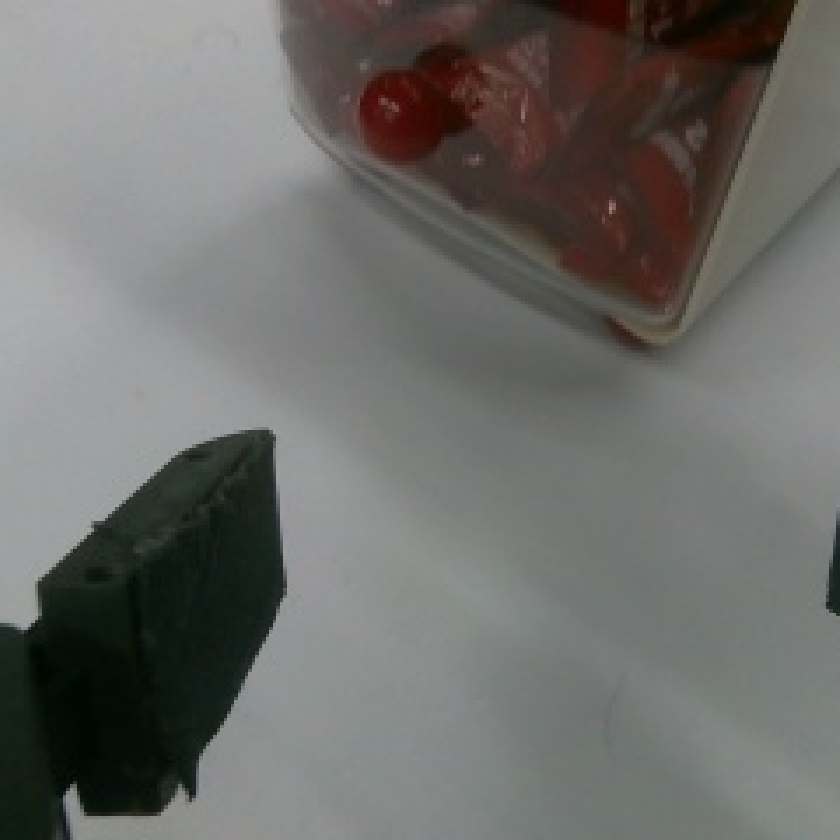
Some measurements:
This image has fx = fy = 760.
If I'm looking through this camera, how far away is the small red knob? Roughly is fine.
14 cm from the camera.
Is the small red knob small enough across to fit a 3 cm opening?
Yes.
